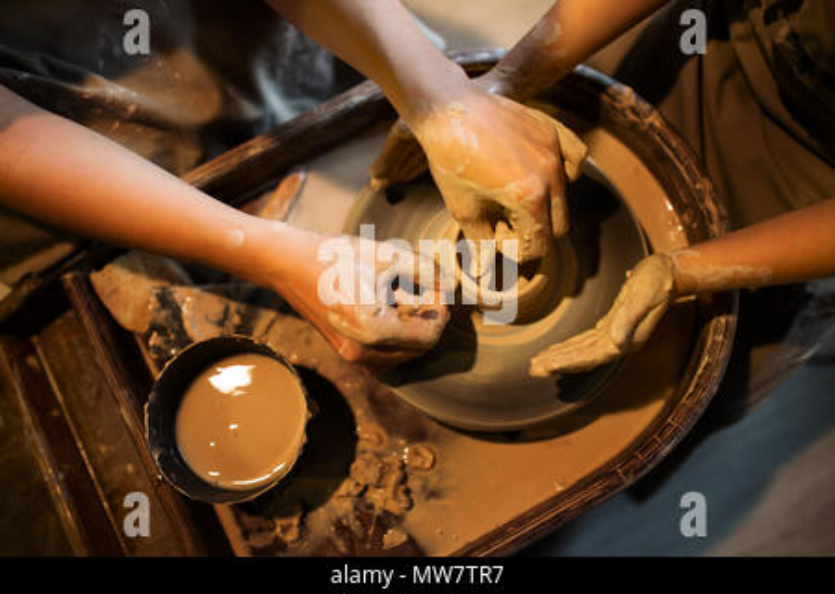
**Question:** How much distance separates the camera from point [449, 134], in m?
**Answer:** 0.429 m.

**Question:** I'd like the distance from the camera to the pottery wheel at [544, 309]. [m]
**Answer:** 0.507 m.

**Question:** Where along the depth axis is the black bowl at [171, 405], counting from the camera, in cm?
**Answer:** 52.5 cm.

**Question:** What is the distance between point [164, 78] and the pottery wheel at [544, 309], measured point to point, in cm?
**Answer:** 41.3 cm.

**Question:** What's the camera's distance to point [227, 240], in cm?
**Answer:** 46.9 cm.

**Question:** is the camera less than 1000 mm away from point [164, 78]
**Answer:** Yes.

